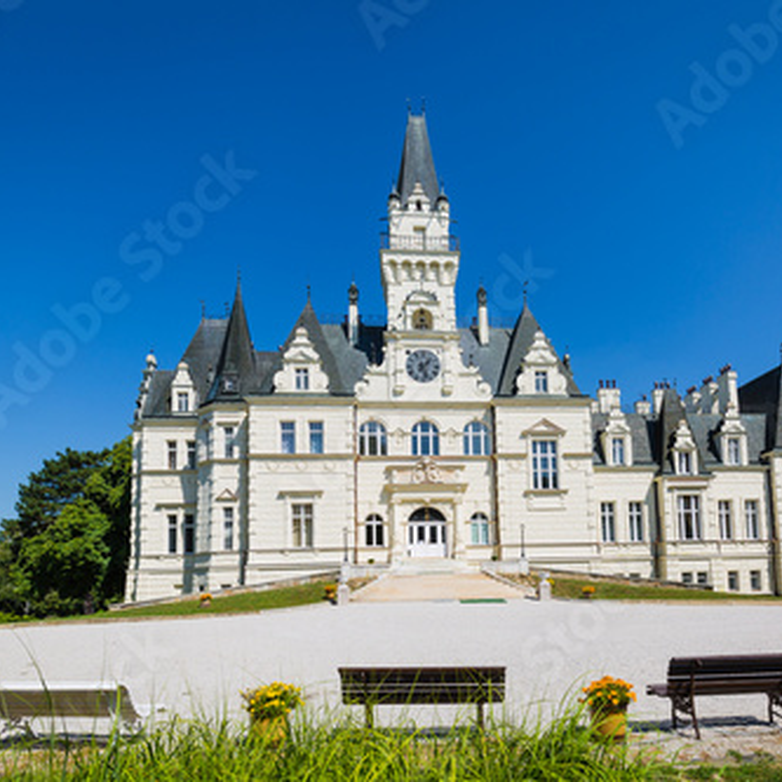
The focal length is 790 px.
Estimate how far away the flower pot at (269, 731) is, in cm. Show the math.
Endpoints: (250, 731), (288, 731)
Physical size ≈ 34.1 cm
Size in the image = 288 - 250 = 38 px
Distance = focal length · physical size / size in the image = 790 · 34.1 / 38 = 708.9 cm
